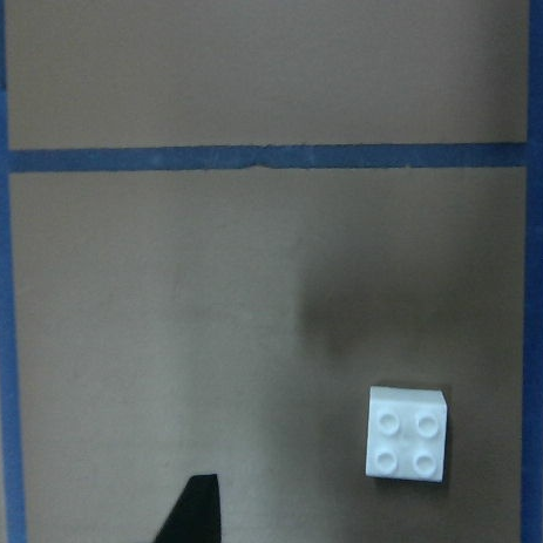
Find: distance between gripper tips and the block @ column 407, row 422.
7 cm
